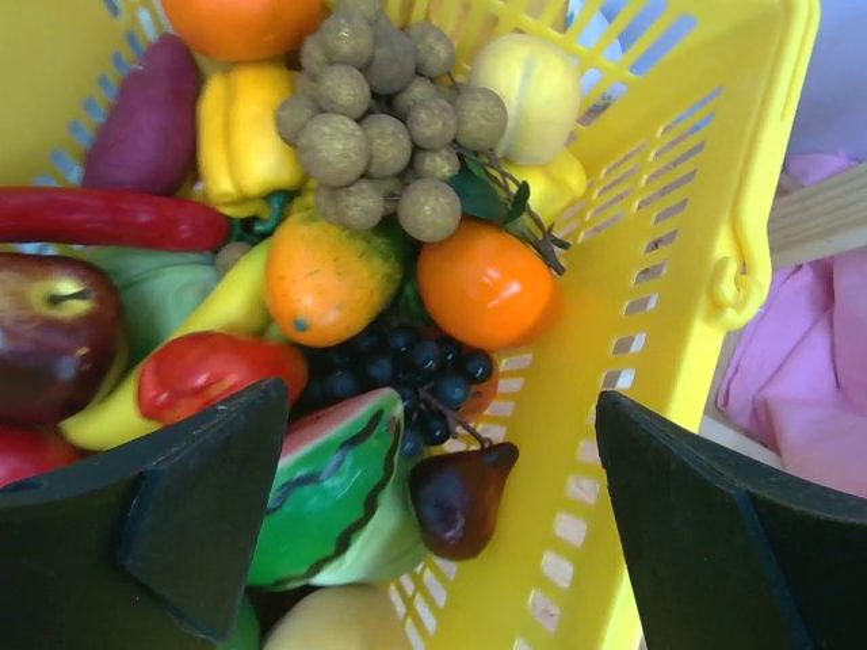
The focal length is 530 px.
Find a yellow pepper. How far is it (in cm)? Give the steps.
Location: (245, 161)
Edge pixels: (239, 64), (256, 215)
Apparent span = √((256 − 239)² + (215 − 64)²) = 152 px
Actual span ≈ 7.8 cm
Distance = focal length × actual span ÷ apparent span = 530 × 7.8 ÷ 152 = 27.2 cm
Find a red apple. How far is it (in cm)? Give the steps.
Location: (61, 312)
Edge pixels: (61, 256), (61, 419)
Apparent span = 419 − 256 = 163 px
Actual span ≈ 7.3 cm
Distance = focal length × actual span ÷ apparent span = 530 × 7.3 ÷ 163 = 23.7 cm
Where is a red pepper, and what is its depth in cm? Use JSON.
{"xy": [58, 215], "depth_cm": 23.8}
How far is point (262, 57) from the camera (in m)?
0.27
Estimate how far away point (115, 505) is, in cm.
7.3
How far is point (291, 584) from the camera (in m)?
0.23
